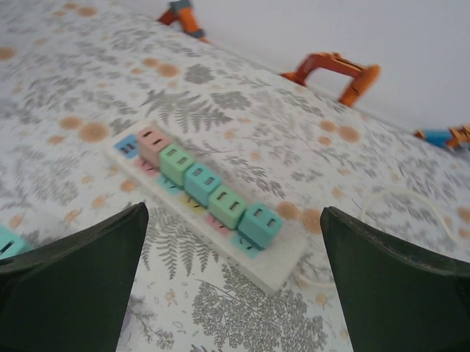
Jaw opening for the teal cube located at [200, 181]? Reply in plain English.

The real width of the teal cube located at [200, 181] is roughly 0.039 m.

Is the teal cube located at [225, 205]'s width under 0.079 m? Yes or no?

Yes

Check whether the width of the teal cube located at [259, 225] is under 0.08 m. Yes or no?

Yes

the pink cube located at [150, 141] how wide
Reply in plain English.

The pink cube located at [150, 141] is roughly 0.035 m across.

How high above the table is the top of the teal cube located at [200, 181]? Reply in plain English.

The top of the teal cube located at [200, 181] is 0.076 m above the table.

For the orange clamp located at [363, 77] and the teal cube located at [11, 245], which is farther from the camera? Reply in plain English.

In this photo, of the orange clamp located at [363, 77] and the teal cube located at [11, 245], the more distant one is the orange clamp.

